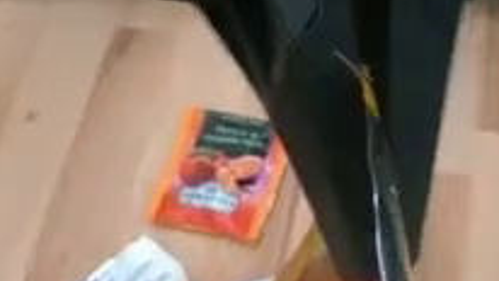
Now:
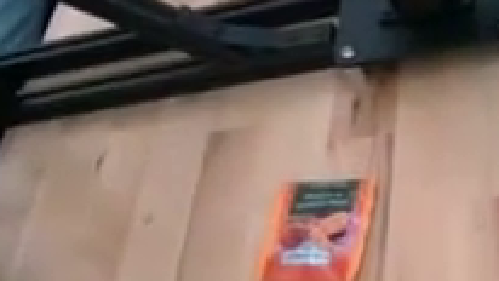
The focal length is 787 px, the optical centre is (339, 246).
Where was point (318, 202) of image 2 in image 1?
[230, 138]
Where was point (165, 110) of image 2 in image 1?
out of view
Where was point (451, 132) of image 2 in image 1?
hidden
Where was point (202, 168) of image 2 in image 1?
[100, 67]
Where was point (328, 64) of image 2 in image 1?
out of view
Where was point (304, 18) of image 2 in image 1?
out of view
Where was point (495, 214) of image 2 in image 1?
hidden
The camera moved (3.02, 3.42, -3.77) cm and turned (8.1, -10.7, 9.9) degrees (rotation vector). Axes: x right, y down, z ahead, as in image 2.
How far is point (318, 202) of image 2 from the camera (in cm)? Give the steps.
Match in image 1: (230, 138)
Lens distortion: small
With the camera's turn undone = (230, 138) rotated by (-8.1, 10.7, -9.9) degrees = (370, 258)
Disparity in y = 258 − 202 = 56 px
Pixels from centre = 258 − 246 = 12 px
Depth = (focal length × move down − pixels from centre × move ahead) / disparity = (787 × 3.42 − 12 × (-3.77)) / 56 = (2691.54 − (-45.24)) / 56 = 2736.78 / 56 = 48.9 cm
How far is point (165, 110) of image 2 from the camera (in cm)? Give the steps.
Match in image 1: out of view, so can't triangulate
Depth ≈ 59.5 cm
